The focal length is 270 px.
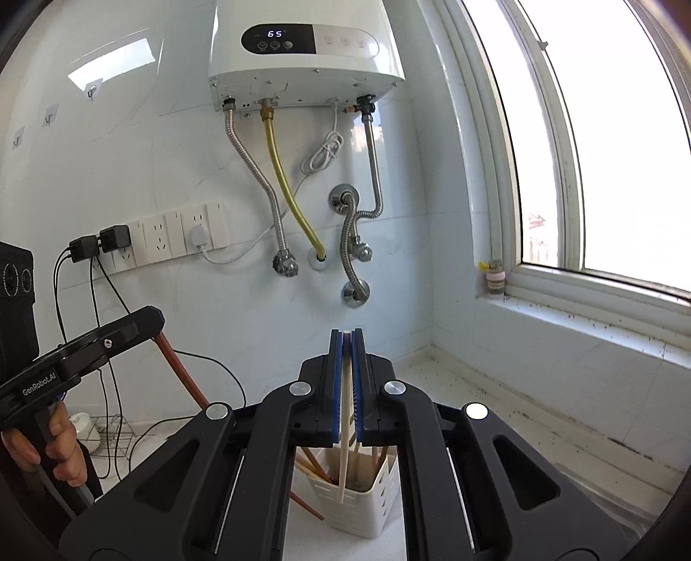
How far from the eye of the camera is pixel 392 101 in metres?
0.552

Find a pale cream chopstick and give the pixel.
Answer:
(344, 436)

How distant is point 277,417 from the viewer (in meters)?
0.064

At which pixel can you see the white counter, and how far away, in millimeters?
(522,426), 377 millimeters

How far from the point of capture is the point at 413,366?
688mm

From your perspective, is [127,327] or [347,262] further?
[347,262]

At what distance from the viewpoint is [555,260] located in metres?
0.420

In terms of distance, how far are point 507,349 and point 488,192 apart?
343 mm

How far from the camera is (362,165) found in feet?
1.813

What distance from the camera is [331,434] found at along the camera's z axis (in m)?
0.062

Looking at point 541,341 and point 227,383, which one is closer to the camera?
point 541,341

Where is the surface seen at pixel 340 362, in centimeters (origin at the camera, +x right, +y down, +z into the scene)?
(-0.1, 3.3, 9.3)

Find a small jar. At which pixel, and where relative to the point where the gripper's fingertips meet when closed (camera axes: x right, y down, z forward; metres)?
[496,278], offset (0.321, -0.024, 0.369)

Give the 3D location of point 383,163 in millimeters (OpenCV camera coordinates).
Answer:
(90, -253, 570)

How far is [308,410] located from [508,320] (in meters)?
0.517

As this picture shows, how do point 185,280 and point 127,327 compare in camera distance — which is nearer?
point 127,327

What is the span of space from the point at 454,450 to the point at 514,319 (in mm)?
487

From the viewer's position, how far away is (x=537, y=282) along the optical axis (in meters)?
0.443

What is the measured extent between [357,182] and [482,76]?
39.9 cm

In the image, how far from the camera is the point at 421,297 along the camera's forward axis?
26.40 inches
